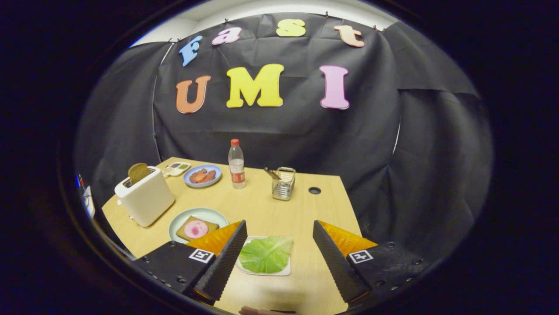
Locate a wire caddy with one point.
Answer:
[284, 183]

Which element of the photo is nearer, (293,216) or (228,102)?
(293,216)

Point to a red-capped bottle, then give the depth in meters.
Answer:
(236, 163), 0.523 meters

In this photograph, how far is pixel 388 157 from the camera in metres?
0.701

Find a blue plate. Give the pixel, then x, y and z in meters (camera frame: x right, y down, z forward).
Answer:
(202,185), at (-0.355, 0.122, 0.536)

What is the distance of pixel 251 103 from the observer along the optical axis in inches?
29.20

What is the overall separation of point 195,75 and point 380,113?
4.093ft

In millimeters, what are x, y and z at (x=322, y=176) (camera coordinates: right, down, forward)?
(195, 91, 679)

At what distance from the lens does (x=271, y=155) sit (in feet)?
2.760

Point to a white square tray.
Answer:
(284,272)

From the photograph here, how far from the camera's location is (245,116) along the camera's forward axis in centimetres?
77.8

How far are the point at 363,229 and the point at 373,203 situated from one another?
243 millimetres

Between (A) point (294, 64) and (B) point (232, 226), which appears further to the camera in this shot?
(A) point (294, 64)

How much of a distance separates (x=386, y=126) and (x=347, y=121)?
262mm

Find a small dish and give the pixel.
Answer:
(176, 169)

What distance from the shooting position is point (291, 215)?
0.435 meters

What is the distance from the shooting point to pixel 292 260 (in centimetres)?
25.4

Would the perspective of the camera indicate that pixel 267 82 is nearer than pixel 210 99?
Yes

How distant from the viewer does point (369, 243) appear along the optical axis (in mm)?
78

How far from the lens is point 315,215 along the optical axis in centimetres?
43.4

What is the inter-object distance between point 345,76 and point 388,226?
101.1cm

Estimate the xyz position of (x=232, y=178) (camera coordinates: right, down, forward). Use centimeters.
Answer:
(-21.2, 8.4, 55.4)

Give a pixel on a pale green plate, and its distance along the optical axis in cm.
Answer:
(205,215), 37.2 cm
